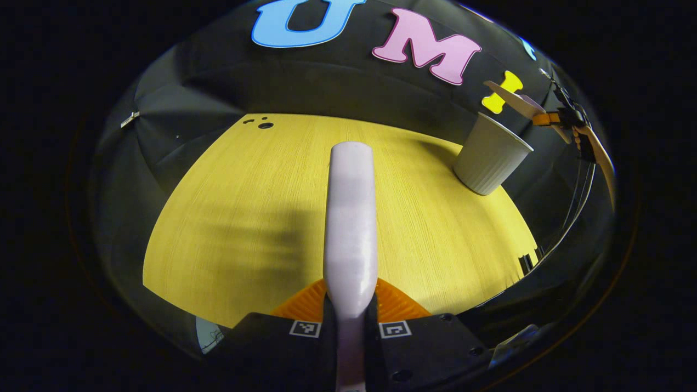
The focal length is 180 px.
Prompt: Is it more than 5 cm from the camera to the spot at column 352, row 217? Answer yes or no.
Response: yes

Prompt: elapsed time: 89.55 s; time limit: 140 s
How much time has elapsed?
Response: The elapsed time is 89.55 s.

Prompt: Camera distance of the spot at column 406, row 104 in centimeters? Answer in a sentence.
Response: The spot at column 406, row 104 has a depth from the camera of 52.5 cm.

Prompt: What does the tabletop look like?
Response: It is a yellowish surface with a wood grain.

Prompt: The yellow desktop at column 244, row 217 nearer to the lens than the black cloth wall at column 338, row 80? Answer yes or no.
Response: yes

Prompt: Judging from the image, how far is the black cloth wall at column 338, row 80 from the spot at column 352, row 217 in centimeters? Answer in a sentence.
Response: Going straight from the black cloth wall at column 338, row 80 to the spot at column 352, row 217 covers 54.4 cm.

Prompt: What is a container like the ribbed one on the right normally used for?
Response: It is normally used for holding things such as trash.

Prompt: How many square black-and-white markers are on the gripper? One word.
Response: Two

